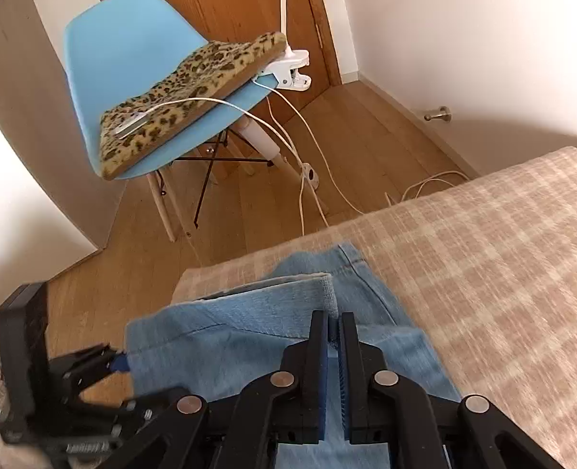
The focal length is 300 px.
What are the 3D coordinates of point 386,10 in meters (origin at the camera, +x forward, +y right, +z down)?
(0.731, 0.293, -0.752)

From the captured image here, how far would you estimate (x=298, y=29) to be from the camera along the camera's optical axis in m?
1.081

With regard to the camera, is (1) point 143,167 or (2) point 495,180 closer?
(2) point 495,180

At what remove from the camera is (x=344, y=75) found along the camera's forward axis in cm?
131.2

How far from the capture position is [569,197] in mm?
210

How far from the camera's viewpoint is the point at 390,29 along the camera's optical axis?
78.5 centimetres

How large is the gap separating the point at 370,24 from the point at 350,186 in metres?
0.694

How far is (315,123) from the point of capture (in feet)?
3.807

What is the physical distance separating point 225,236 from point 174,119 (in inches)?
21.71

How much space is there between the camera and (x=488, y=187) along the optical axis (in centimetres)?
26.0

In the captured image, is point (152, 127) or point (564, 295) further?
point (152, 127)

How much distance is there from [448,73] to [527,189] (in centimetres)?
54.7

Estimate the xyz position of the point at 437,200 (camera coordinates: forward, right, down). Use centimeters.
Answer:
(26.9, 14.8, -3.6)

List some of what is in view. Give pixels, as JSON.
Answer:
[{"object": "light-blue denim pants", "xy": [230, 349]}]

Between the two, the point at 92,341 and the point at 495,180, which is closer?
the point at 495,180

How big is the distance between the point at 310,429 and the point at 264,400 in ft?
0.046

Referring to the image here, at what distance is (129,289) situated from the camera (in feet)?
3.098

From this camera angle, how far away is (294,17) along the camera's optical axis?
3.410 ft
